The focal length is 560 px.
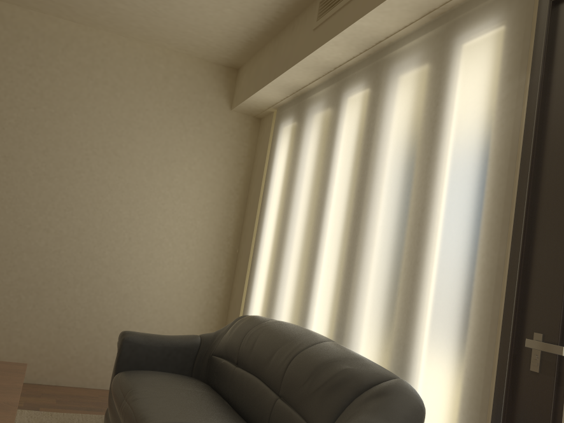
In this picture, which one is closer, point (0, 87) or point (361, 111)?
point (361, 111)

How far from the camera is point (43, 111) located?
4609mm

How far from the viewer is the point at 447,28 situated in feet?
8.99

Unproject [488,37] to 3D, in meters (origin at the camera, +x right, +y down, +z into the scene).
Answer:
(0.89, -0.75, 2.45)

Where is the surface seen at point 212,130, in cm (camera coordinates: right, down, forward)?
(-63, -75, 515)

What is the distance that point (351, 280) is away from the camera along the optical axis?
10.3 ft

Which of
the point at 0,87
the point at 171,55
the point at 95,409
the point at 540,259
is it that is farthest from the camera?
the point at 171,55

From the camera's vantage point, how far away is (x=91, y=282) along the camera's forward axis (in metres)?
4.70

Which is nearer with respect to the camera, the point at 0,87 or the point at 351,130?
the point at 351,130

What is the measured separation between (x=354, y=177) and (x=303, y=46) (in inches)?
40.7

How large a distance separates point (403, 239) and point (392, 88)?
2.93 ft

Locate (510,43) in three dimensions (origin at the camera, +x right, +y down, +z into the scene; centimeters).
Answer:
(93, -68, 232)

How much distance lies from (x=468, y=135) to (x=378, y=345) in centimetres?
108

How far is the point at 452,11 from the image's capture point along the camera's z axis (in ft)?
8.97

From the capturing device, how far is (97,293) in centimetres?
472

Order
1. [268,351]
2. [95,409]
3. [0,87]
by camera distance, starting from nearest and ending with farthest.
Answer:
[268,351] → [95,409] → [0,87]

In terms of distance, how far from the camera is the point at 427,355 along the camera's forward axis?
243 centimetres

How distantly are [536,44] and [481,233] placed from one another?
76 centimetres

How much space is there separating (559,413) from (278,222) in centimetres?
269

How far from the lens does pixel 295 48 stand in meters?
3.88

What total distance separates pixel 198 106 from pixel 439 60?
2813mm

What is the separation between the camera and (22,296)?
450cm
